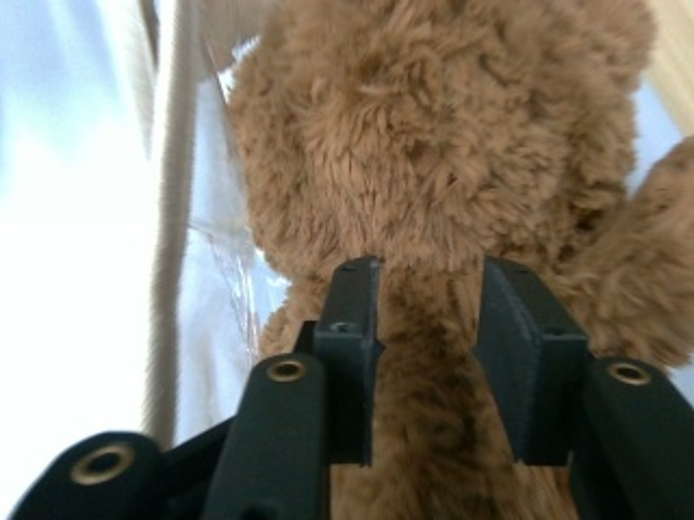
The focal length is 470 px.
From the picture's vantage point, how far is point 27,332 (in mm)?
296

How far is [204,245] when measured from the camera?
0.964 feet

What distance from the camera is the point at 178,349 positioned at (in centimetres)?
28.1

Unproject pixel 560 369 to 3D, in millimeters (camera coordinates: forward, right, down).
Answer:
(70, 33, 17)

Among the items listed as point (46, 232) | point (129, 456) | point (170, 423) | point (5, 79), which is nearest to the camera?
point (129, 456)

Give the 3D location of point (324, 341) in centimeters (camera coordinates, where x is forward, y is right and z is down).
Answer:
(7.5, -0.3, 1.3)

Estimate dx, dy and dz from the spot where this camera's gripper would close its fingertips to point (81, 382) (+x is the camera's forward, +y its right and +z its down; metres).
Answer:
(0.172, -0.171, 0.064)

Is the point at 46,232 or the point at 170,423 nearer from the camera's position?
the point at 170,423

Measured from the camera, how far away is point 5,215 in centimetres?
31.7

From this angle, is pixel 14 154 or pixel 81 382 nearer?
pixel 81 382

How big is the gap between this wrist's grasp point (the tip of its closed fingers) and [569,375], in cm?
4.6

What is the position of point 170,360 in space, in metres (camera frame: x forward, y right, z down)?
(0.280, -0.101, 0.058)

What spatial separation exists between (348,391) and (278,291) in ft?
0.69

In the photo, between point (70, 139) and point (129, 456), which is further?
point (70, 139)

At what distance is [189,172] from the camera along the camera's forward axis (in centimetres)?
30.5

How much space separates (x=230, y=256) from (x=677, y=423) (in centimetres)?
26.0

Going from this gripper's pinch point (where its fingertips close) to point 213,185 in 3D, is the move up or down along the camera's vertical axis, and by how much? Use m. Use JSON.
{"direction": "up", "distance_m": 0.053}

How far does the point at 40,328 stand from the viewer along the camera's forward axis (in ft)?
0.97

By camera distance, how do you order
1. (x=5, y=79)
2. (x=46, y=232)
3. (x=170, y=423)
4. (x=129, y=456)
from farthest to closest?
(x=5, y=79)
(x=46, y=232)
(x=170, y=423)
(x=129, y=456)

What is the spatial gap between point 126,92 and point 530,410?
340mm

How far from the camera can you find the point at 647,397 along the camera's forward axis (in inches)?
2.38

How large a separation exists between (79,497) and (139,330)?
251 millimetres

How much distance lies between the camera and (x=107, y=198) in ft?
1.02

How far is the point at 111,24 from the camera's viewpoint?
0.34 metres

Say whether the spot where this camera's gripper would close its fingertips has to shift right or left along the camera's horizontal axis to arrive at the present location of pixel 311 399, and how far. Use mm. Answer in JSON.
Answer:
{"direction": "left", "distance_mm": 22}

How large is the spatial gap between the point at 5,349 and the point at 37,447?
0.06m

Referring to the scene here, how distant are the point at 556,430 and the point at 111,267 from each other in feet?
0.94
